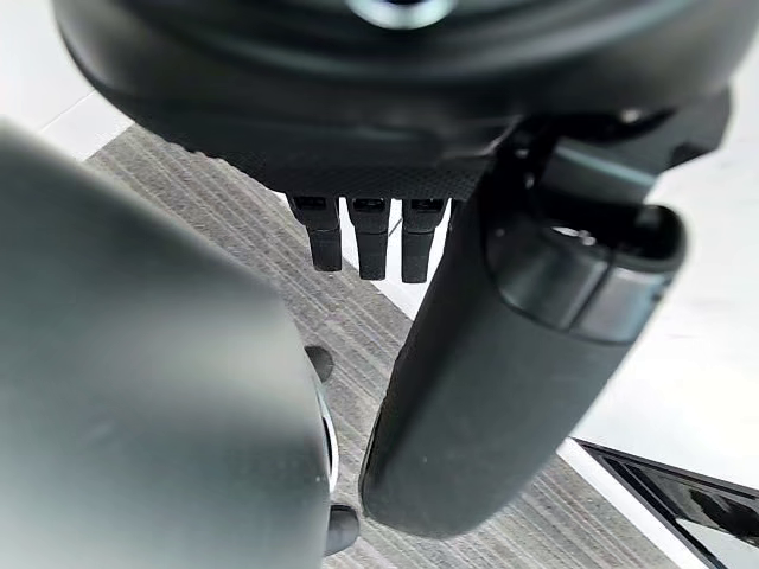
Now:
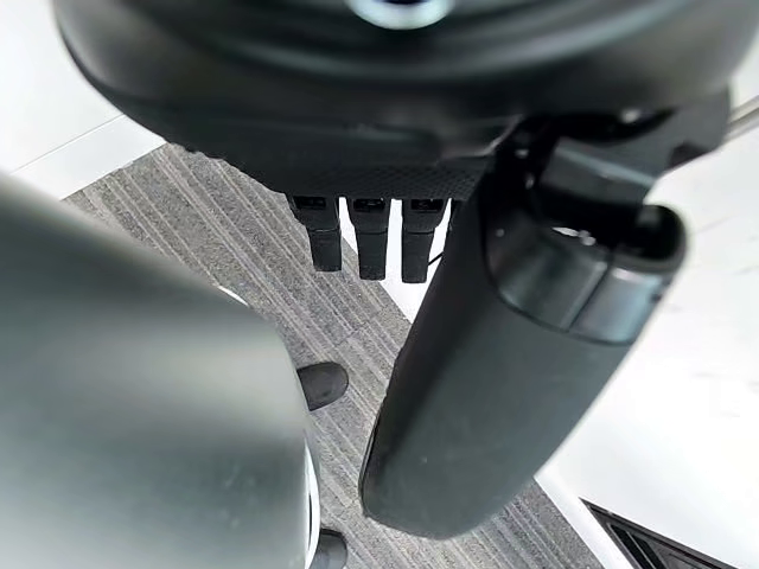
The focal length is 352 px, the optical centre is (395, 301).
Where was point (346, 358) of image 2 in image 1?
[328, 341]
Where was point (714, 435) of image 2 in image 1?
[679, 358]
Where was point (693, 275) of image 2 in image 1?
hidden
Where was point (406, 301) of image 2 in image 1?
hidden
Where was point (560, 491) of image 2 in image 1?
hidden
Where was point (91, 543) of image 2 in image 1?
out of view
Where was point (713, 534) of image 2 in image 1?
[695, 452]
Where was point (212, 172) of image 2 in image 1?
[156, 171]
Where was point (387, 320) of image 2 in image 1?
[363, 297]
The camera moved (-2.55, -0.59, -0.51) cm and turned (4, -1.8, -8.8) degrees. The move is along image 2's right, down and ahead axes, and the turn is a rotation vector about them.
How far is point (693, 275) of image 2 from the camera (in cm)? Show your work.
Match in image 1: hidden, so can't triangulate
Estimated depth ≈ 19.9 cm
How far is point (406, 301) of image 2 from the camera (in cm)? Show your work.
Match in image 1: hidden, so can't triangulate
Estimated depth ≈ 60.6 cm
